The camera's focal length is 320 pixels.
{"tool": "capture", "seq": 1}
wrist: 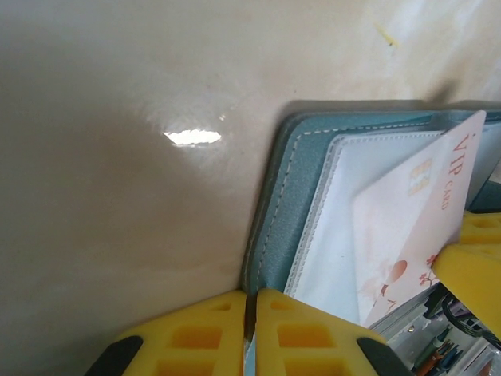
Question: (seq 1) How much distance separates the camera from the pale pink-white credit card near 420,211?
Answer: 10.8 cm

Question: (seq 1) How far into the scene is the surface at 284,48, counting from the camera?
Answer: 5.5 cm

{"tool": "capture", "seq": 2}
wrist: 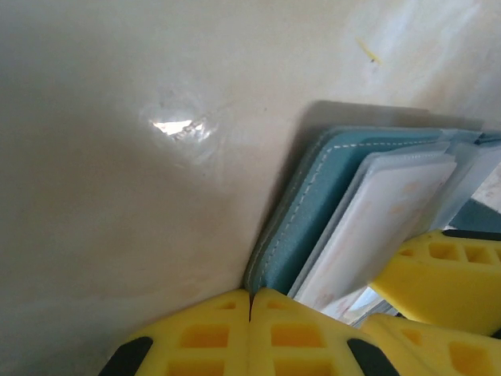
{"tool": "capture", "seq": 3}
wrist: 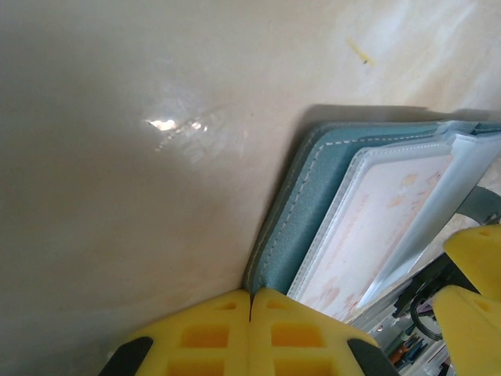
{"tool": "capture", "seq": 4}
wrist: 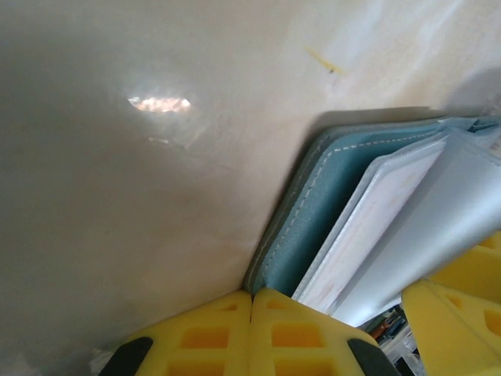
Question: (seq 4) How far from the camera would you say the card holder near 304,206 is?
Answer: 6.9 cm

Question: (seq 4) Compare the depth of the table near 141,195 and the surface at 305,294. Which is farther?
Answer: The surface at 305,294

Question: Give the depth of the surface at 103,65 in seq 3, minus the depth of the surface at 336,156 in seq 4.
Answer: -2.8 cm

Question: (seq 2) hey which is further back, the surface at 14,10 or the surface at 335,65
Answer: The surface at 335,65

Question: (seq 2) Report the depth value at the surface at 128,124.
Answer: 4.2 cm

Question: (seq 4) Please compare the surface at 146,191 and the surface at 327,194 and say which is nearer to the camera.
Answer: The surface at 146,191

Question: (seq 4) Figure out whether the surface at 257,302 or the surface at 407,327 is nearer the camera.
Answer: The surface at 257,302

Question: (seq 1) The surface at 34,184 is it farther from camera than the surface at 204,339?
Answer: No

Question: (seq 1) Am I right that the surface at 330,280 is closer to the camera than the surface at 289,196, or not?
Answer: No

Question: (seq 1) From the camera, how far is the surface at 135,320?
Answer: 6.9 cm

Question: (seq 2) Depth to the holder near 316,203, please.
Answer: 7.6 cm

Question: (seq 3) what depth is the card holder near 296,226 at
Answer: 7.7 cm

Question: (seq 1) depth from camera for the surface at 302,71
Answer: 6.0 cm

